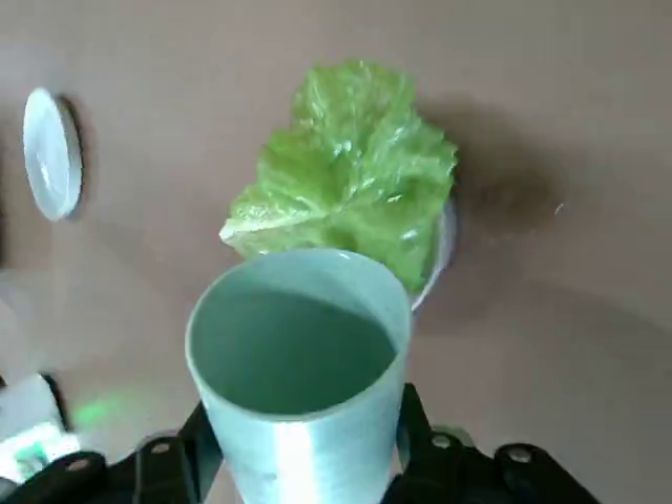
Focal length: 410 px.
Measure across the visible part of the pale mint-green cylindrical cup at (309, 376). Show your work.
Real size ≈ 5.6 cm
Edge pixels: (192, 376), (403, 376)
Size in the image = 403 - 192 = 211 px
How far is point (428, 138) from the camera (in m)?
0.181
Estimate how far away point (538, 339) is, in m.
0.225
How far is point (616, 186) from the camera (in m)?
0.193
